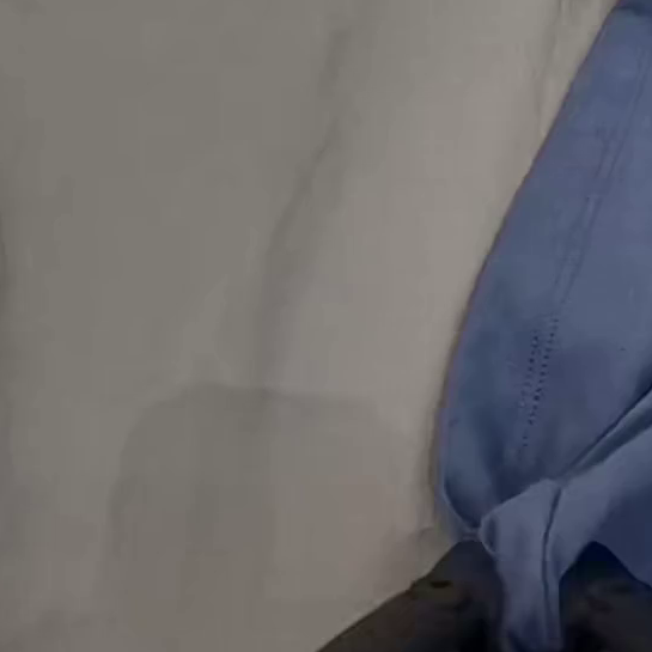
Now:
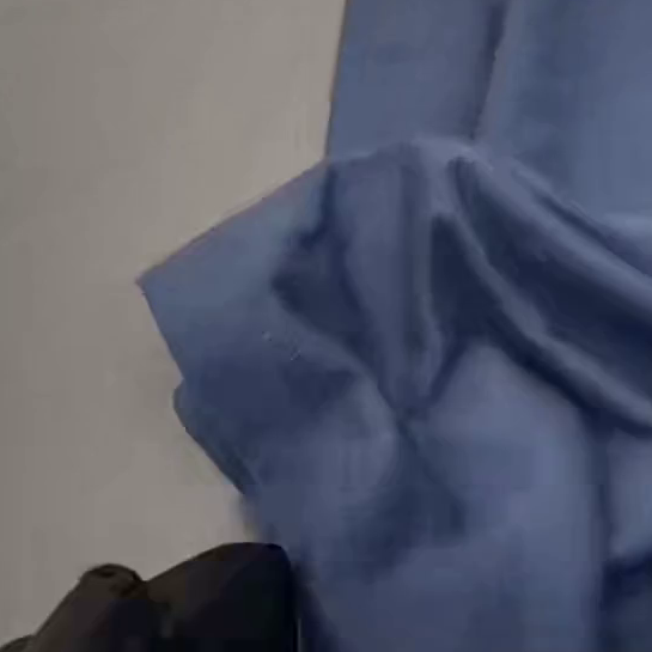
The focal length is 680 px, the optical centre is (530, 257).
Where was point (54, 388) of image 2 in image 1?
[83, 143]
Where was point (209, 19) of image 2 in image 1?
out of view
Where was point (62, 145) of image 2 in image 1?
out of view
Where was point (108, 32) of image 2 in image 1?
out of view
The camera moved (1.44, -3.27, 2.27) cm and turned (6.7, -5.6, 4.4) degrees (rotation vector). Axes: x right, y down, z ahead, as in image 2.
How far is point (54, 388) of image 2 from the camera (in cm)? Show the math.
In image 1: (83, 143)
Lens distortion: too large to triangulate
Estimated depth ≈ 13.0 cm
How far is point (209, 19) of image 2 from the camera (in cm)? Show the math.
In image 1: out of view, so can't triangulate
Estimated depth ≈ 23.3 cm
